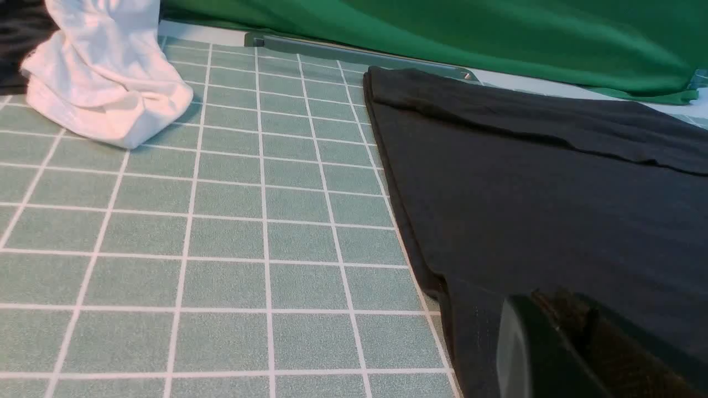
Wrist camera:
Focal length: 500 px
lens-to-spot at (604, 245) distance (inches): 16.1
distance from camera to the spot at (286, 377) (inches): 10.2
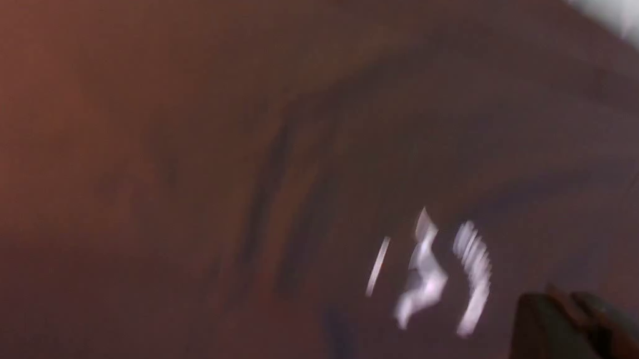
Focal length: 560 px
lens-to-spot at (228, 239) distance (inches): 15.2
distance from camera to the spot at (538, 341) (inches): 3.5
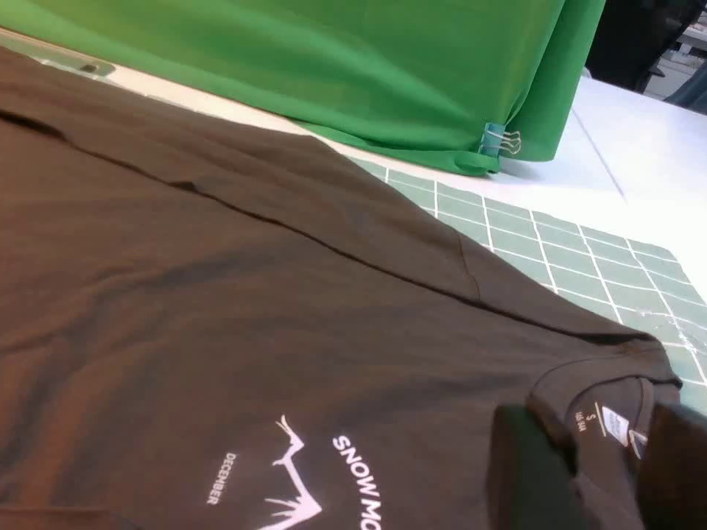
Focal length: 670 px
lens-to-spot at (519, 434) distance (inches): 3.8
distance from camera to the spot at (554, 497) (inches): 3.3
